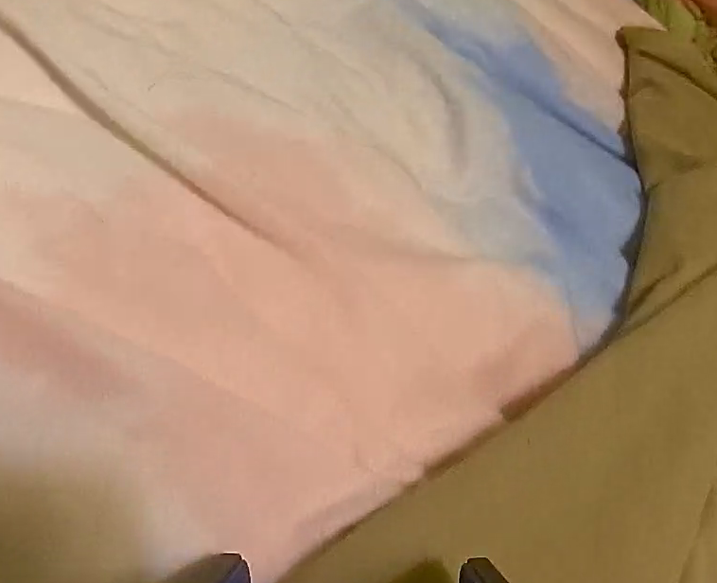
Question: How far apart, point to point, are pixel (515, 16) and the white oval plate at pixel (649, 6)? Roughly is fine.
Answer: I don't see a white oval plate.

